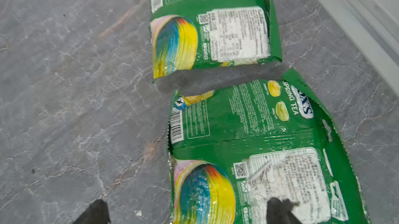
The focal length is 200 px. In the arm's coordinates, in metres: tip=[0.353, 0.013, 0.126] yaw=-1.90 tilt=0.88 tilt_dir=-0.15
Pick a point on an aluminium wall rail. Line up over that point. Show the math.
Aluminium wall rail: pixel (356, 16)
Where the gripper would land: (203, 199)
Error right in the image ~ 0.191 m
Error up in the image ~ 0.188 m
Image right, in the arm's axes = (cos(yaw), sin(yaw)) = (cos(-1.90), sin(-1.90)) = (-0.323, -0.946)
Image up, in the arm's axes = (-sin(yaw), cos(yaw)) = (0.946, -0.323)
Move = error right * image right + error up * image up = 0.191 * (-0.323, -0.946) + 0.188 * (0.946, -0.323) = (0.116, -0.241) m
New position = tip + move = (0.353, 0.013) + (0.116, -0.241) = (0.469, -0.228) m
Distance to move = sqrt(0.116**2 + (-0.241)**2) = 0.267 m
Lined up to begin with (within 0.02 m)? 0.267 >= 0.02, so no
